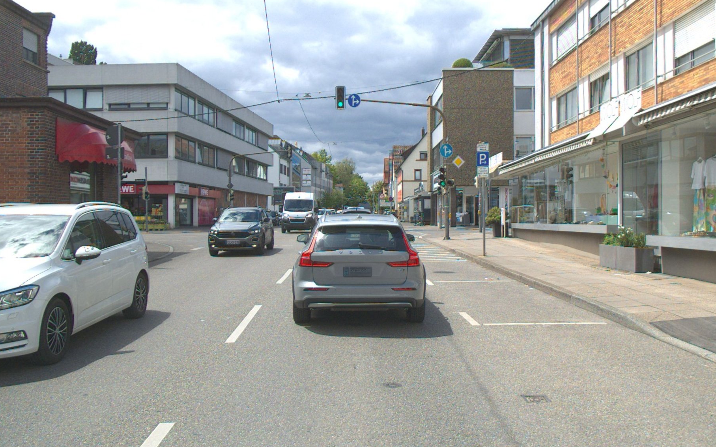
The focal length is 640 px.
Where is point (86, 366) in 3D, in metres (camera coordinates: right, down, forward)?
(-2.80, 1.41, 6.63)

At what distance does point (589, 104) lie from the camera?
24153 mm

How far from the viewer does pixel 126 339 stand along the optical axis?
26.0ft

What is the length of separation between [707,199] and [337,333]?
828 centimetres

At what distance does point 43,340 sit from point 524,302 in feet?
24.3

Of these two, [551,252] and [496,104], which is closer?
[551,252]

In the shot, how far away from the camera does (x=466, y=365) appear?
6.57 meters

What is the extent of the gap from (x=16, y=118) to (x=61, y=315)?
1201 cm

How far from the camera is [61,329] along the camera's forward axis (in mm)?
6723

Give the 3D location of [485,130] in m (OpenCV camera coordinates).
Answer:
(9.21, -6.42, 45.68)

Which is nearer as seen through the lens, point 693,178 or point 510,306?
point 510,306

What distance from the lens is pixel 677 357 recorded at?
6.80m

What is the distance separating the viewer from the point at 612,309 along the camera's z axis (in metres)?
9.27

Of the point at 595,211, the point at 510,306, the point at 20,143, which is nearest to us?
the point at 510,306

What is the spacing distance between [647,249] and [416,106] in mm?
16433

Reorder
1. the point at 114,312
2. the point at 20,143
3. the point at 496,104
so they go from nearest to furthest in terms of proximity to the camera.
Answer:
1. the point at 114,312
2. the point at 20,143
3. the point at 496,104

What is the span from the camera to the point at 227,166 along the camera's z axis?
6402cm

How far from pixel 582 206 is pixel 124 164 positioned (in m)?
14.0

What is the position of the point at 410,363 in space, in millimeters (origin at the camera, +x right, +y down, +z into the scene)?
(549, 1407, 6715)

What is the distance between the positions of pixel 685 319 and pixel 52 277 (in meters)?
7.66

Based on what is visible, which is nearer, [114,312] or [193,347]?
[193,347]

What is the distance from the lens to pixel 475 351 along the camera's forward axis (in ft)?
23.4

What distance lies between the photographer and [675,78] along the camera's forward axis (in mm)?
17463
